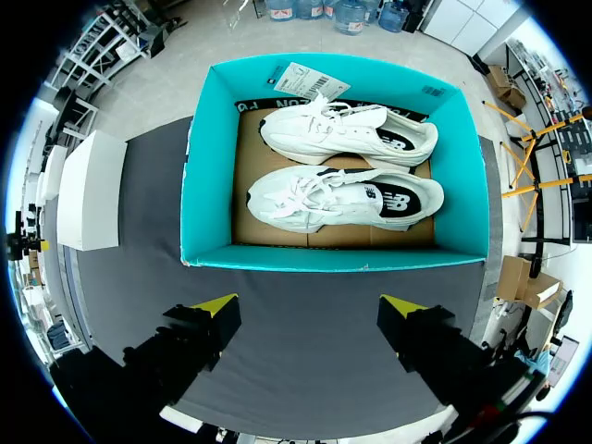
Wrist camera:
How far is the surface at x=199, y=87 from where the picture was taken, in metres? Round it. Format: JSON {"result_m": 0.34}
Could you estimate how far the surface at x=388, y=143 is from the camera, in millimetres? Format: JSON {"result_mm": 293}
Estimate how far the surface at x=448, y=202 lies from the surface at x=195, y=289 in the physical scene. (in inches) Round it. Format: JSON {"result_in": 21}
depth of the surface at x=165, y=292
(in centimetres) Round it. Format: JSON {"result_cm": 34}
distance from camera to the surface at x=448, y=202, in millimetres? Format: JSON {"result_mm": 282}
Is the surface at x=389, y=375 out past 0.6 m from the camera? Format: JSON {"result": false}
